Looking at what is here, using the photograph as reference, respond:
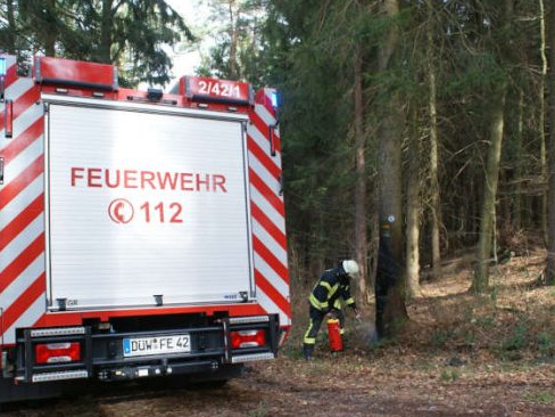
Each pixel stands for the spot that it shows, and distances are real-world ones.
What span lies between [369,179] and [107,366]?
10.1 meters

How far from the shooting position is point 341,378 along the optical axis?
7.40m

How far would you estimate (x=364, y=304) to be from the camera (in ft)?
44.8

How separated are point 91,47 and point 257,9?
10.2 metres

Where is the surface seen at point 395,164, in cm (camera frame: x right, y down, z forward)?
(184, -68, 953)

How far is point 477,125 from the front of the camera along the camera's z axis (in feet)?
44.7

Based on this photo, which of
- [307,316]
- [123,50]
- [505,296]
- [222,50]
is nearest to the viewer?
[505,296]

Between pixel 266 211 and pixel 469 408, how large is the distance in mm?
2927

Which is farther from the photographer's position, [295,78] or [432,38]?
[295,78]

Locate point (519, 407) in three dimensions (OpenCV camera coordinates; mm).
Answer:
(1980, 1627, 4906)

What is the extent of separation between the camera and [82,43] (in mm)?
15664

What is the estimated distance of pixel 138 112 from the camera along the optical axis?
625cm

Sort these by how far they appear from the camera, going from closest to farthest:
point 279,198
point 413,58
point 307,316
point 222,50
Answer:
point 279,198 < point 413,58 < point 307,316 < point 222,50

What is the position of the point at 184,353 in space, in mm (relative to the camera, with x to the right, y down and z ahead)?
(-902, 1418, 6055)

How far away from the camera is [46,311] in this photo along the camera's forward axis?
5.59 m

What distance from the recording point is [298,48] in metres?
9.75

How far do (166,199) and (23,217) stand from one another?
130cm

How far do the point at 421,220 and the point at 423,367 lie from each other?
1024 centimetres

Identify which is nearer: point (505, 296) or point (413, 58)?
point (413, 58)

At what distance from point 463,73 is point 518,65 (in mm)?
2134

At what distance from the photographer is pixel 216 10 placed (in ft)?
88.6

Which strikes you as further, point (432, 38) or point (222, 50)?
point (222, 50)

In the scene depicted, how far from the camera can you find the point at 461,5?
33.0 feet
